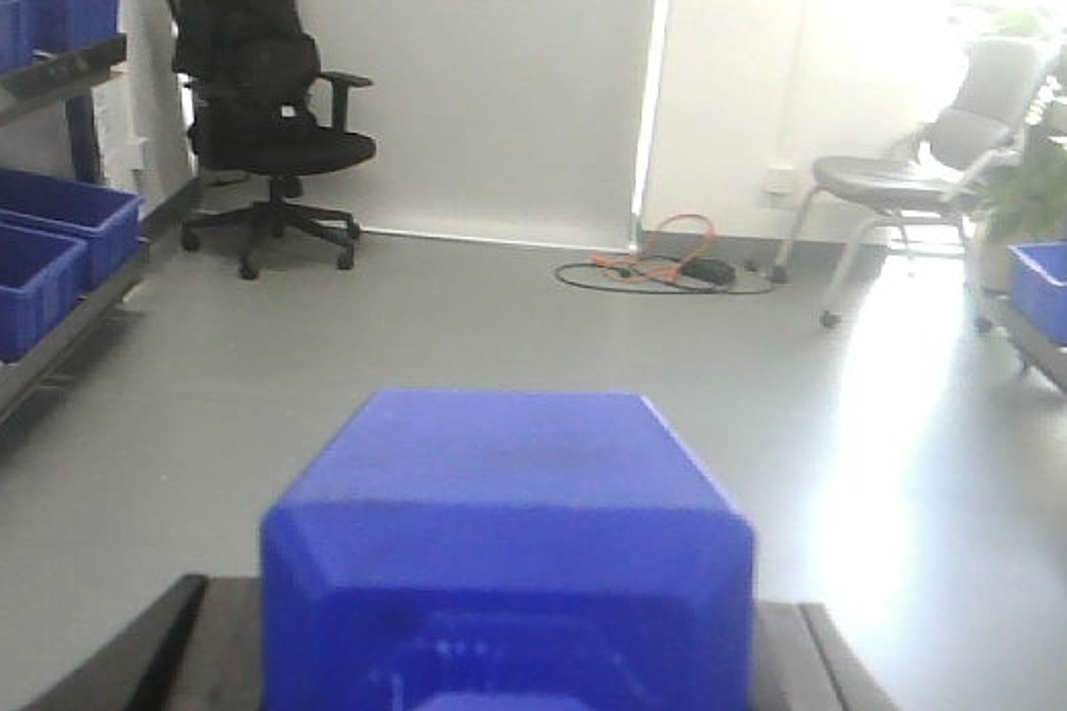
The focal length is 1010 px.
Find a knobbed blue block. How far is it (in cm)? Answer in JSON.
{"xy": [509, 573], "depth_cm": 7.9}
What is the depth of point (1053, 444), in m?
2.426
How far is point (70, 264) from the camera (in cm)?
221.5
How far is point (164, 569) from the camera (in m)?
1.809
